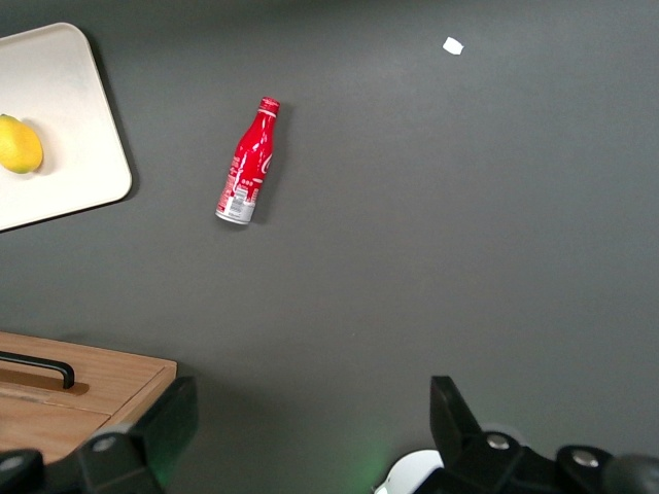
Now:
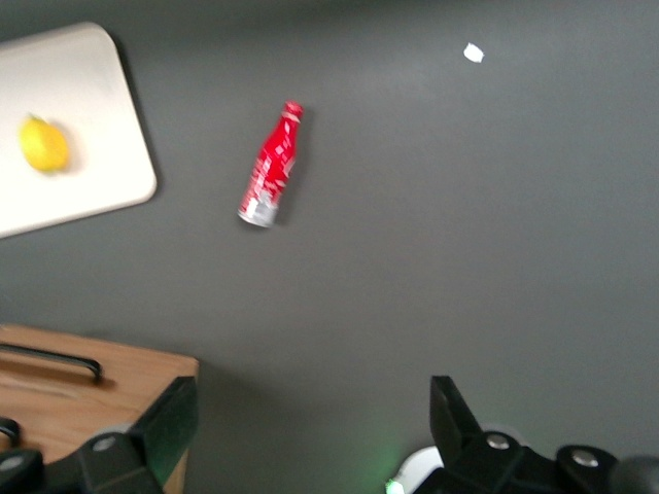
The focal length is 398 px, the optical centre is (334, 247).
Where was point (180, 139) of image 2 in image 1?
[156, 137]
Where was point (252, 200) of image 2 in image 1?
[230, 198]
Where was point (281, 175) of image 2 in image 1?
[258, 172]
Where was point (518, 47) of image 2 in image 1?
[498, 40]
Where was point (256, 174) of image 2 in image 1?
[234, 172]
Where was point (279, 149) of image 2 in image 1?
[256, 146]
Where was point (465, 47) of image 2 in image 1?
[445, 41]
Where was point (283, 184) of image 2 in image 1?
[260, 181]
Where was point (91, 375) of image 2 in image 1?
[61, 378]
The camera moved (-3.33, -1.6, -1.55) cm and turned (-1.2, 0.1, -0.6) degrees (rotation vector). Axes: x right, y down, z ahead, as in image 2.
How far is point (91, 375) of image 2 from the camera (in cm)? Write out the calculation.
Match in image 1: (61, 378)
Lens distortion: small
Corrected for the turn = (61, 378) rotated by (1.2, -0.1, 0.6) degrees = (60, 366)
Disparity in x = 60 - 91 = -31 px
Pixels from centre = 60 - 334 = -274 px
Depth = (focal length * move right - pixels from centre * move ahead) / disparity = (398 * (-3.33) - (-274) * (-1.55)) / (-31) = (-1325.34 - 424.7) / (-31) = -1750.04 / (-31) = 56.5 cm
